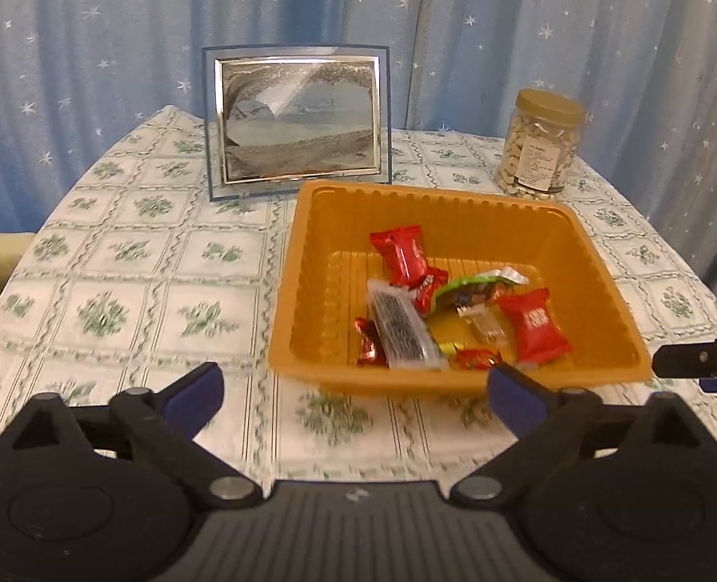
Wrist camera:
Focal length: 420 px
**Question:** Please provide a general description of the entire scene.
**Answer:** A dark two-fingered gripper is positioned before a table on which an orange container holds several small packaged items. A framed picture and a lidded jar of pale contents stand farther back. A blue curtain decorated with white stars hangs behind the table.

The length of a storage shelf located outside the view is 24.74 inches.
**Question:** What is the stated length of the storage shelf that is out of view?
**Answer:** The stated length of the storage shelf is 24.74 inches.

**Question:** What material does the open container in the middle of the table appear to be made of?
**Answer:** The container appears to be made of plastic.

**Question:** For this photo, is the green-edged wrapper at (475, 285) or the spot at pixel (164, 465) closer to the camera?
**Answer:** spot at pixel (164, 465)

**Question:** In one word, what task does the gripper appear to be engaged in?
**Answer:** Sorting

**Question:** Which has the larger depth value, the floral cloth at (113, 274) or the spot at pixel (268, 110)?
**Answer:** spot at pixel (268, 110)

